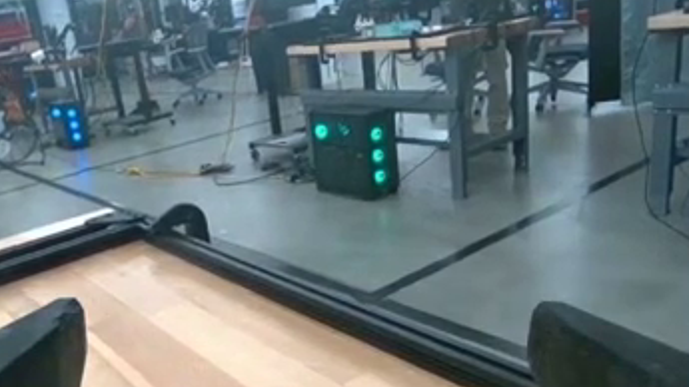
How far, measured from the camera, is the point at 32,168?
4101 millimetres

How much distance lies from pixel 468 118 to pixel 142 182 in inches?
72.99

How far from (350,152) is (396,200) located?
13.43 inches

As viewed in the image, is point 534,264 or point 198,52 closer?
point 534,264

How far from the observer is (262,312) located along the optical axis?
552 mm

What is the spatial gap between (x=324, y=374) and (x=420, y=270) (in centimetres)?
208.8

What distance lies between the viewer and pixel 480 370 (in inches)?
16.07

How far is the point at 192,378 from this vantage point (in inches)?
17.99

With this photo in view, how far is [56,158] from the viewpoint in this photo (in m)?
4.263

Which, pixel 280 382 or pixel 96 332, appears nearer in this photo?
pixel 280 382

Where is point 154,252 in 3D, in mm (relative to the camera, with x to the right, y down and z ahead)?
(-223, 69, 736)

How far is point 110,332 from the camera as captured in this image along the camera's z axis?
544 mm

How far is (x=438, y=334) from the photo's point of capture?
1.496 feet

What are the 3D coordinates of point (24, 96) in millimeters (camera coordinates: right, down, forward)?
(-2286, -705, 4402)

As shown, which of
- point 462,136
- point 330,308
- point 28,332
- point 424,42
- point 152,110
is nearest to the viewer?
point 28,332

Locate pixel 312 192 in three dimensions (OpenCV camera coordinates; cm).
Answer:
(-18.9, -0.3, 363.1)

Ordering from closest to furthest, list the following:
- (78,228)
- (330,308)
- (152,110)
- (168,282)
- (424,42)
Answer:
(330,308) → (168,282) → (78,228) → (424,42) → (152,110)

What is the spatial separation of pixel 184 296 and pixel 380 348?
22.0cm

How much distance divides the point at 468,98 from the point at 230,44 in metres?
2.262

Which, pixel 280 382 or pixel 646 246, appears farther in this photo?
pixel 646 246

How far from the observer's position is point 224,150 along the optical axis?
163.56 inches

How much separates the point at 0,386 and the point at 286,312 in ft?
1.581

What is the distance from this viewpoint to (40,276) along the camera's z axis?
702 millimetres
